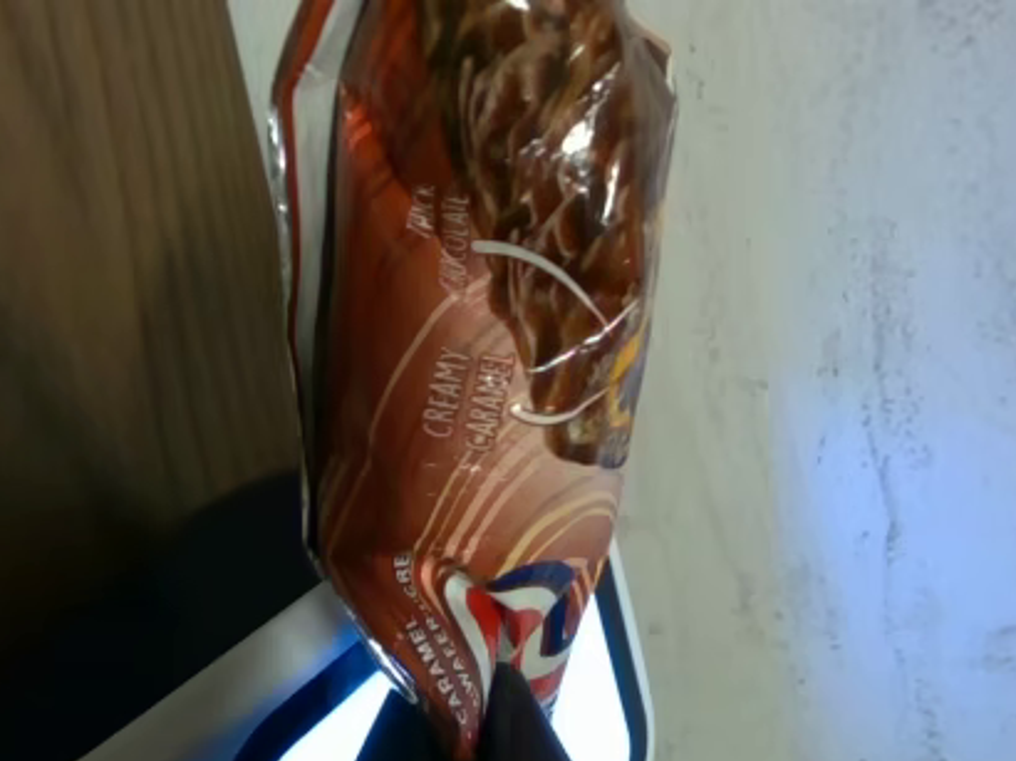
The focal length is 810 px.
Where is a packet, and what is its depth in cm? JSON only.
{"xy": [477, 112], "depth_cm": 7.1}
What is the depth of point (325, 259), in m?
0.077
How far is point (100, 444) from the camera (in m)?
0.156
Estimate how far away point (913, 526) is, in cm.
16.4
